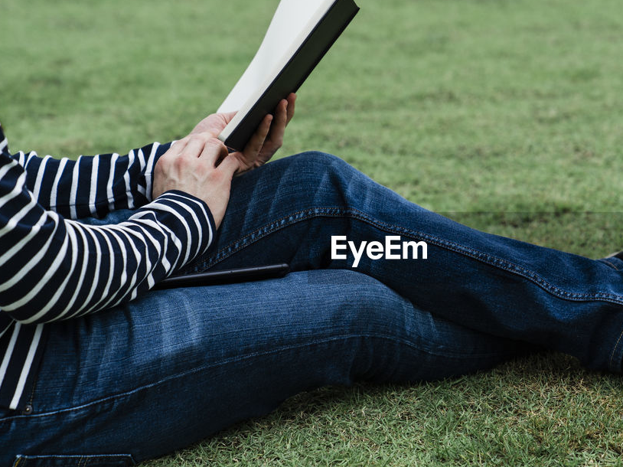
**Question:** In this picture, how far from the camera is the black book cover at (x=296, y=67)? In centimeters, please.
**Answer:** 147.3 centimeters

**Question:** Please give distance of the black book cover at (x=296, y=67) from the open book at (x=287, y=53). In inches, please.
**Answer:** 1.4 inches

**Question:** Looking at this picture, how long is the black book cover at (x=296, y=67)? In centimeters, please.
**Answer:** 22.6 centimeters

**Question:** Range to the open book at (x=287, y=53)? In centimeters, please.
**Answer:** 143.9 centimeters

